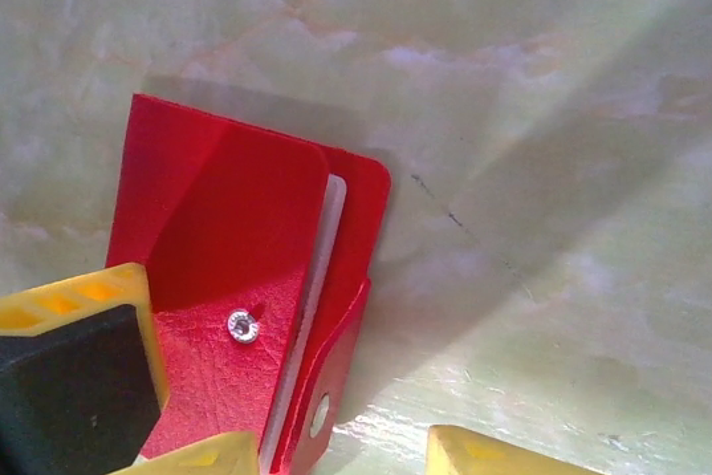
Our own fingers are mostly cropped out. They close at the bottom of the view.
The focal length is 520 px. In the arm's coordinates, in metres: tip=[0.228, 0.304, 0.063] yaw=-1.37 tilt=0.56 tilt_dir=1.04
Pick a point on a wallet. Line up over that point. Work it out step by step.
Wallet: pixel (223, 211)
Going straight down, the gripper lands at: (420, 375)
Error right in the picture ≈ -0.051 m
Error up in the picture ≈ 0.044 m
Picture right, in the arm's axes = (cos(yaw), sin(yaw)) = (cos(-1.37), sin(-1.37)) = (0.199, -0.980)
Picture up, in the arm's axes = (-sin(yaw), cos(yaw)) = (0.980, 0.199)
Move = error right · picture right + error up · picture up = -0.051 · (0.199, -0.980) + 0.044 · (0.980, 0.199) = (0.033, 0.059) m
New position = tip + move = (0.228, 0.304) + (0.033, 0.059) = (0.261, 0.363) m
Length of the move = √(0.033² + 0.059²) = 0.068 m
Lined up already (within 0.02 m)? 0.068 ≥ 0.02, so no
